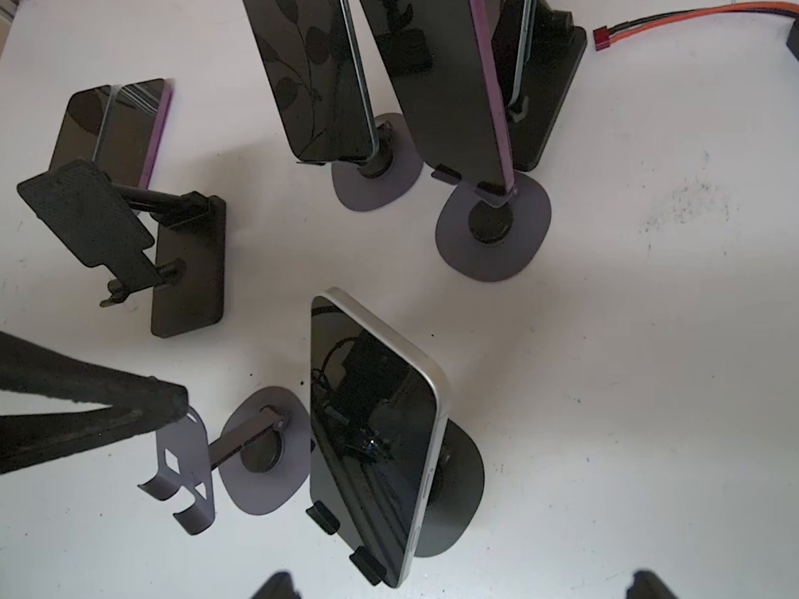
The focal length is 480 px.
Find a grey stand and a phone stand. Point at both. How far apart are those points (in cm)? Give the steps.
Grey stand: at (487, 239), depth ≈ 34.8 cm
Phone stand: at (84, 206), depth ≈ 34.6 cm
Difference across the image ≈ 29.0 cm
Depth difference = 34.8 − 34.6 = 0.2 cm
Straight-line distance = √(difference across the image² + depth difference²) = √(29.0² + 0.2²) = 29.0 cm
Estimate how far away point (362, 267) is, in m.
0.382
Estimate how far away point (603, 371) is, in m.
0.304
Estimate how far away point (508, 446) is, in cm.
31.0
